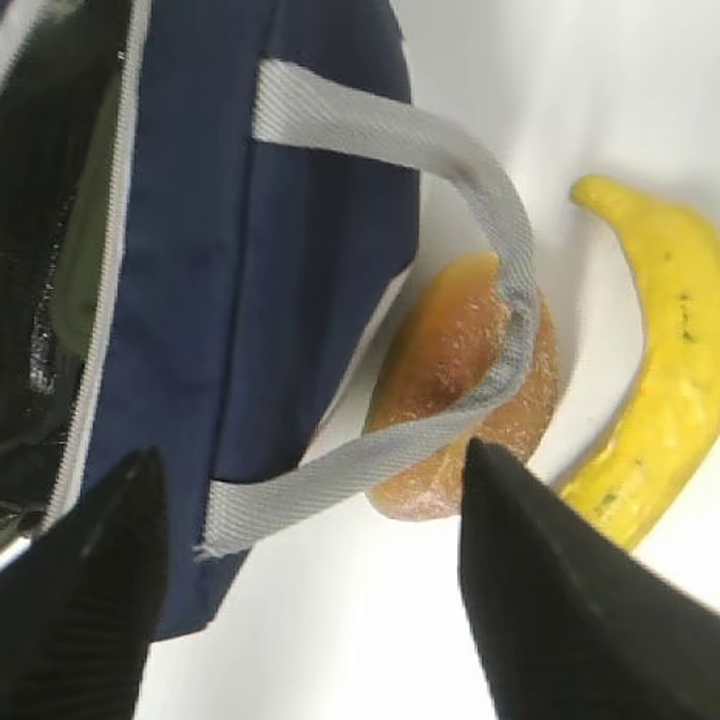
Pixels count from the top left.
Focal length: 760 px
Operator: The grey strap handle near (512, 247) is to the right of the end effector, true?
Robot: yes
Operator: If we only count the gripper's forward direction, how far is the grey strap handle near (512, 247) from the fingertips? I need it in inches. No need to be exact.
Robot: 6 inches
